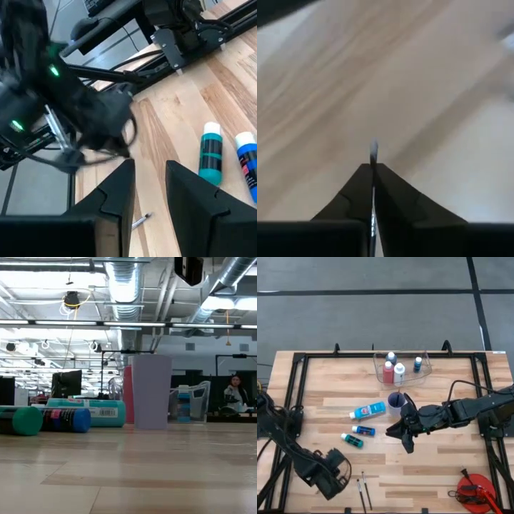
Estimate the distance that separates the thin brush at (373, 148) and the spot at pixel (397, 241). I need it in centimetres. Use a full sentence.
The 3D distance between the thin brush at (373, 148) and the spot at pixel (397, 241) comes to 6.6 centimeters.
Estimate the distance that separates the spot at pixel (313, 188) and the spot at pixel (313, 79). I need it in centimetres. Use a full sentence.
The 3D distance between the spot at pixel (313, 188) and the spot at pixel (313, 79) comes to 6.2 centimeters.
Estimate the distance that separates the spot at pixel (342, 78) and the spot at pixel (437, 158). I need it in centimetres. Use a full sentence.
The 3D distance between the spot at pixel (342, 78) and the spot at pixel (437, 158) comes to 7.0 centimeters.
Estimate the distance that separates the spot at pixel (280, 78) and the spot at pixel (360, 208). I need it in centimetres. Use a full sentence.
The 3D distance between the spot at pixel (280, 78) and the spot at pixel (360, 208) comes to 8.6 centimeters.
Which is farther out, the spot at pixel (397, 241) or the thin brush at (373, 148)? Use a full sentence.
From the camera's viewpoint, the farther of the spot at pixel (397, 241) and the thin brush at (373, 148) is the thin brush at (373, 148).
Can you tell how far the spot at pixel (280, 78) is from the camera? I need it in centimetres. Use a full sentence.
The spot at pixel (280, 78) appears at a camera distance of 11.5 centimeters.
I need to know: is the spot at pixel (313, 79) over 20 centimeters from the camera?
No
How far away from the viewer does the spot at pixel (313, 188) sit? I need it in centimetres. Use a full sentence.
The image puts the spot at pixel (313, 188) at a depth of 13.0 centimeters.
